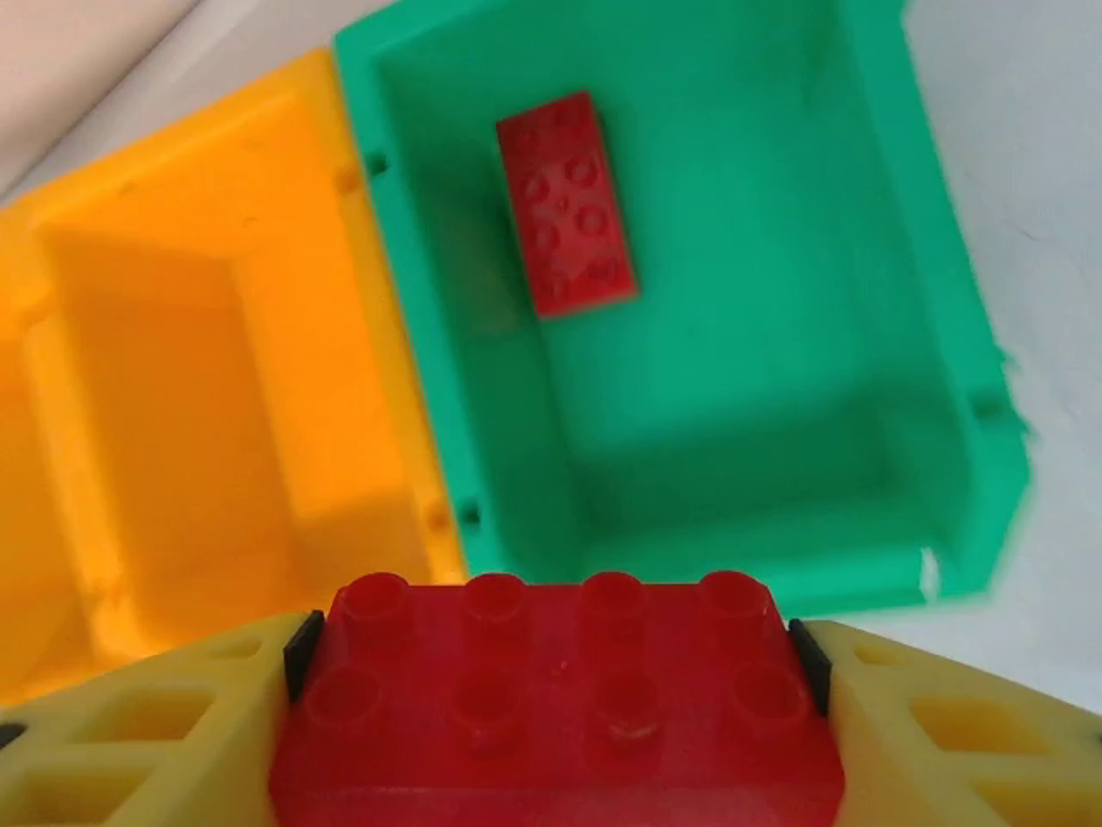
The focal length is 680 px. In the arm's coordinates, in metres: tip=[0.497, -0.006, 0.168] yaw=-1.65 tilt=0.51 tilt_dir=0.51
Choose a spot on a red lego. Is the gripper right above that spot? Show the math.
Red lego: pixel (560, 715)
Where the gripper would land: (557, 655)
Offset right in the image ≈ 0.007 m
Offset up in the image ≈ 0.003 m
Image right, in the arm's axes = (cos(yaw), sin(yaw)) = (cos(-1.65), sin(-1.65)) = (-0.079, -0.997)
Image up, in the arm's axes = (-sin(yaw), cos(yaw)) = (0.997, -0.079)
Move = offset right × image right + offset up × image up = 0.007 × (-0.079, -0.997) + 0.003 × (0.997, -0.079) = (0.002, -0.007) m
New position = tip + move = (0.497, -0.006) + (0.002, -0.007) = (0.499, -0.013) m
Distance to move = √(0.002² + (-0.007)²) = 0.007 m
Lined up (within 0.02 m)? 0.007 < 0.02, so yes
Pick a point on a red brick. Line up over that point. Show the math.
Red brick: pixel (567, 202)
Where the gripper would land: (557, 655)
Offset right in the image ≈ -0.034 m
Offset up in the image ≈ 0.094 m
Image right, in the arm's axes = (cos(yaw), sin(yaw)) = (cos(-1.65), sin(-1.65)) = (-0.079, -0.997)
Image up, in the arm's axes = (-sin(yaw), cos(yaw)) = (0.997, -0.079)
Move = offset right × image right + offset up × image up = -0.034 × (-0.079, -0.997) + 0.094 × (0.997, -0.079) = (0.096, 0.026) m
New position = tip + move = (0.497, -0.006) + (0.096, 0.026) = (0.593, 0.020) m
Distance to move = √(0.096² + 0.026²) = 0.099 m
Lined up already (within 0.02 m)? 0.099 ≥ 0.02, so no
